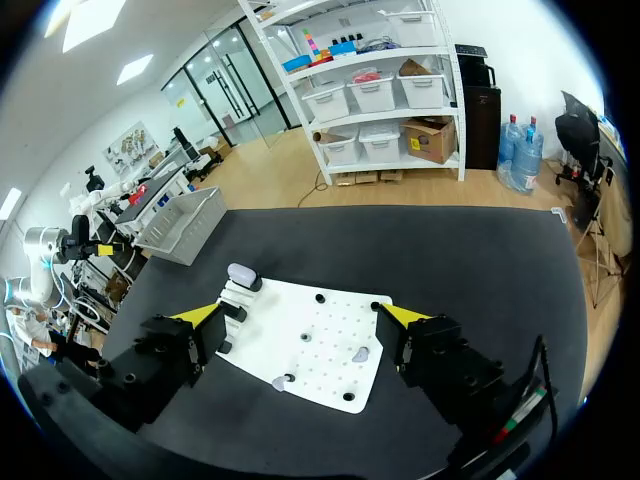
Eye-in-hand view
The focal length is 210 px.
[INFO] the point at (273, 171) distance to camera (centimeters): 247
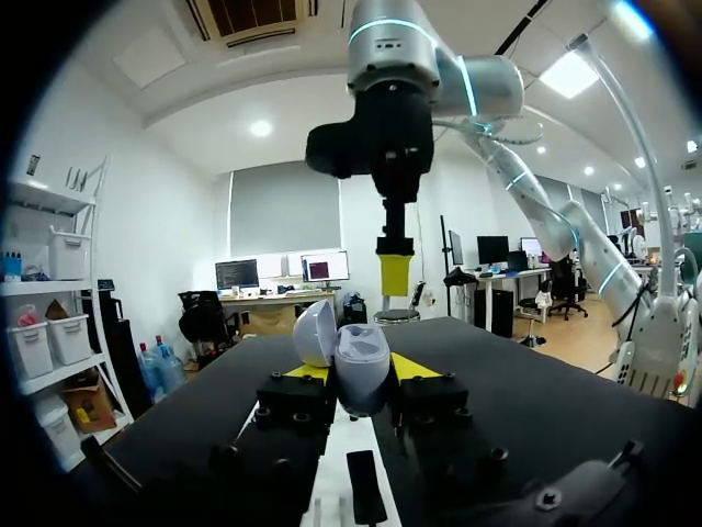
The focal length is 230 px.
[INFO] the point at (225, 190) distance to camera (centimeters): 278
